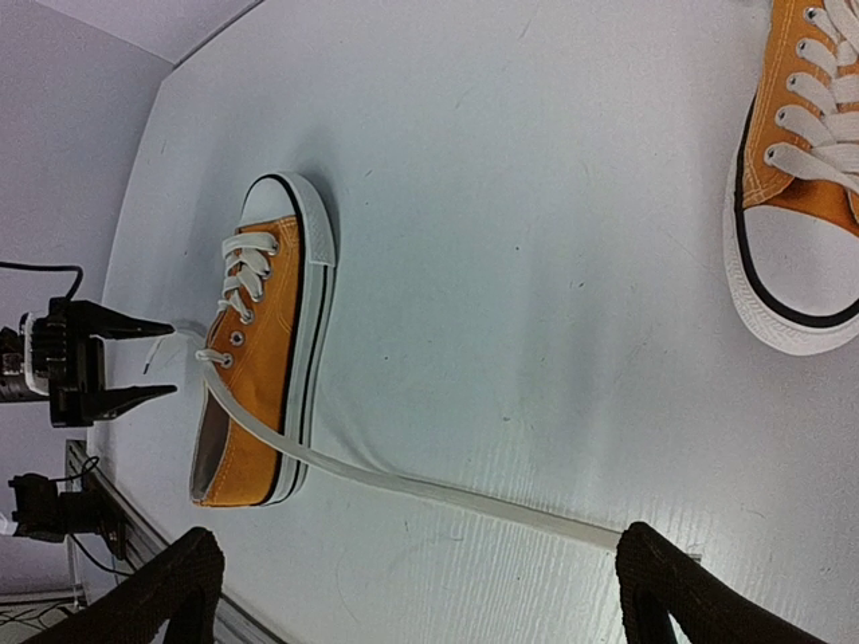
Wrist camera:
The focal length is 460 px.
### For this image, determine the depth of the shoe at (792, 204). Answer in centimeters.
~12.7 cm

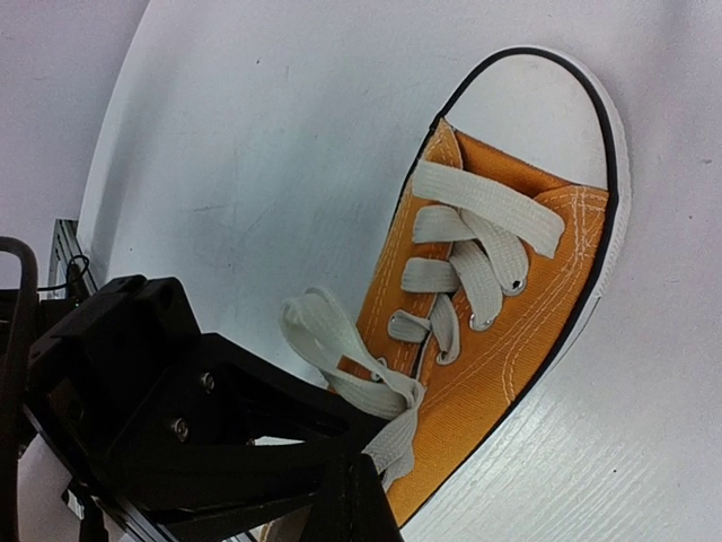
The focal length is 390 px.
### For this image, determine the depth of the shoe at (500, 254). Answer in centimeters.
~11.3 cm

